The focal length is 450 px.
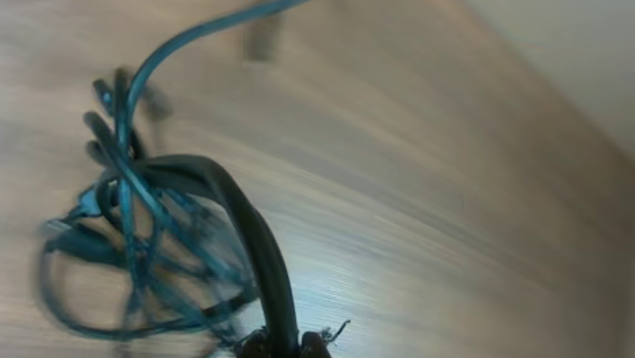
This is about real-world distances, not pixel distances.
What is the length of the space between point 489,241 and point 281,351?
0.467 meters

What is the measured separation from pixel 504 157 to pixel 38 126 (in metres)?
0.463

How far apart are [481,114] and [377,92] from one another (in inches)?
6.13

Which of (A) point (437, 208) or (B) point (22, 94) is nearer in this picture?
(B) point (22, 94)

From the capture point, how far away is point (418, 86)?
43.0cm

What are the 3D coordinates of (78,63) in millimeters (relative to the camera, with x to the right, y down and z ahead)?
(-139, -67, 250)

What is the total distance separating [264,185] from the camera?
32.6cm

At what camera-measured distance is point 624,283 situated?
730 mm

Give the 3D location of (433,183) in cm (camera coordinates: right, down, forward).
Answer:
(11.3, 0.5, 44.4)

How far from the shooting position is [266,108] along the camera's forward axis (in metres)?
0.328

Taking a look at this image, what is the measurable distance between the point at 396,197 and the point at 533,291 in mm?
274

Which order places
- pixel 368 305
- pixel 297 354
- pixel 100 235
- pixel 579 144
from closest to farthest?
pixel 297 354
pixel 100 235
pixel 368 305
pixel 579 144

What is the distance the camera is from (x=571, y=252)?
0.619 metres

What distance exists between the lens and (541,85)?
56.9 centimetres

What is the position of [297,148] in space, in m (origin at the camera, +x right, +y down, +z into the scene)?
(-0.016, -0.023, 0.344)

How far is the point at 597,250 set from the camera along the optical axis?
2.192 ft

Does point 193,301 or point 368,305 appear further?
point 368,305

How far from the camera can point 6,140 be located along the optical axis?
0.228m

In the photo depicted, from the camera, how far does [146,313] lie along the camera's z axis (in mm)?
271

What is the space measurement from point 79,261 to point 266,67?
0.184 m

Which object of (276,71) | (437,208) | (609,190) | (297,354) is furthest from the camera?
(609,190)

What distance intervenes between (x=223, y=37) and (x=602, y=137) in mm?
610

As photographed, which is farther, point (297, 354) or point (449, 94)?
point (449, 94)
